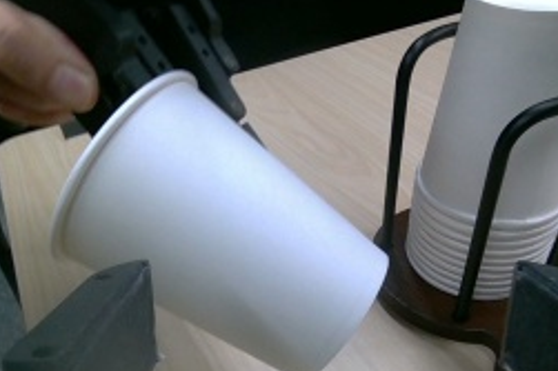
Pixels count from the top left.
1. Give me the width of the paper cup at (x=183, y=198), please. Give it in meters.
Roughly 0.061 meters.
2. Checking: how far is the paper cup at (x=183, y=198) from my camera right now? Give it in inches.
5.6 inches from the camera.
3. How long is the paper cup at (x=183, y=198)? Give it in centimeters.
Around 9.7 centimeters, longest side.
